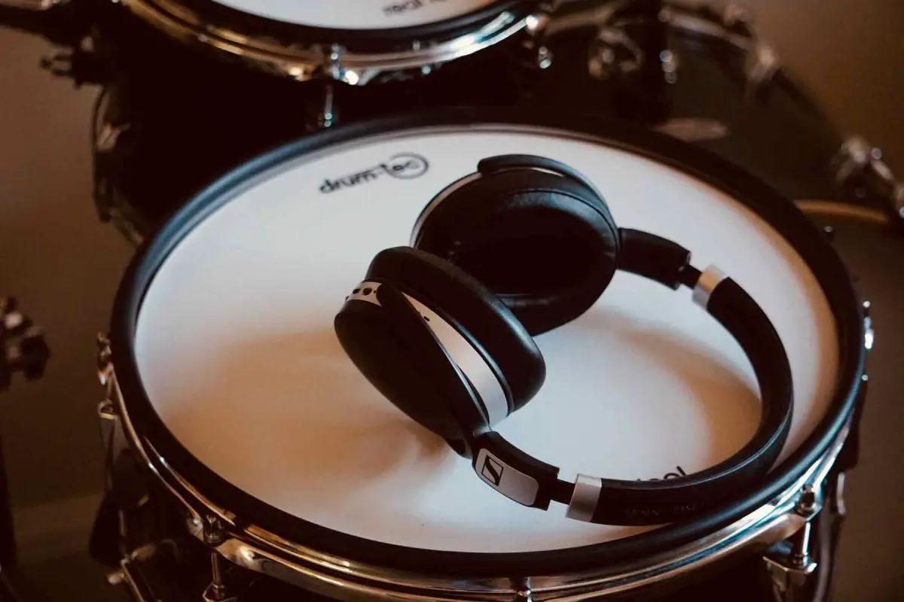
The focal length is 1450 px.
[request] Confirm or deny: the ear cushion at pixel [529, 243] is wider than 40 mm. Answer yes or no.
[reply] yes
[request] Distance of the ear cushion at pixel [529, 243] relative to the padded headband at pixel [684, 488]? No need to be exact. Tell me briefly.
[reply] 146 mm or so.
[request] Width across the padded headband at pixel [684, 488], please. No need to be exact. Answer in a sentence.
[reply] My estimate is 126 mm.
